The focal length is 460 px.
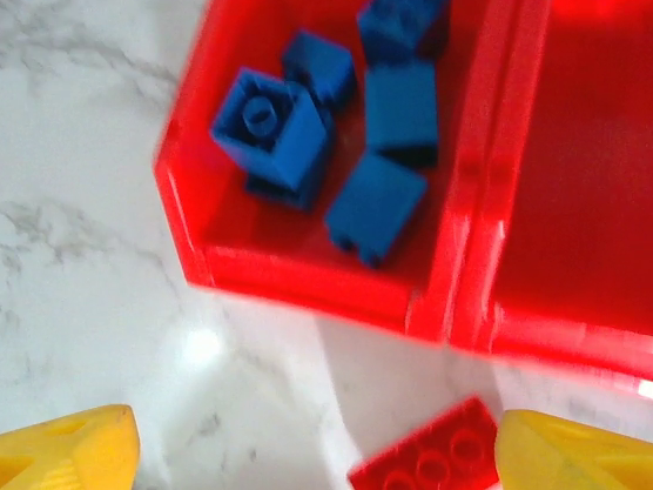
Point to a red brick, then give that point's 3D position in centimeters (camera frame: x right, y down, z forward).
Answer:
[428, 469], at (4.1, 9.0, 18.4)

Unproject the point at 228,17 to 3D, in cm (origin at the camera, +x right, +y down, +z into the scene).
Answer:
(-4.1, -9.6, 19.4)

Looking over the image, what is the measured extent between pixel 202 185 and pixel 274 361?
93 millimetres

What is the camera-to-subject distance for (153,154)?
0.28m

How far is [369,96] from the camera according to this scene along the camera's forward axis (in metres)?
0.21

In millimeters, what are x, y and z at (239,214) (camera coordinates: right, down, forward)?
(-43, -15, 229)

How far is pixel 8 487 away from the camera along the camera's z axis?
6.0 cm

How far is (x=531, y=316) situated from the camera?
16.6 centimetres

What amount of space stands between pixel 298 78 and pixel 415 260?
0.11 m

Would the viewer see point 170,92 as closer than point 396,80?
No

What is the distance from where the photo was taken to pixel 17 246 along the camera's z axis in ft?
0.92

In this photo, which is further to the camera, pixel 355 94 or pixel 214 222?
pixel 355 94

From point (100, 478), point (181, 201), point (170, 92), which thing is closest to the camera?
point (100, 478)

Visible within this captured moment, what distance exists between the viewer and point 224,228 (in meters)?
0.22

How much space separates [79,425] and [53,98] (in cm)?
29.6

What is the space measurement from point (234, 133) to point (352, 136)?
0.07m

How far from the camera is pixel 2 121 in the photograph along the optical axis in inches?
12.19

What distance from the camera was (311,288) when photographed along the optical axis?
194 mm
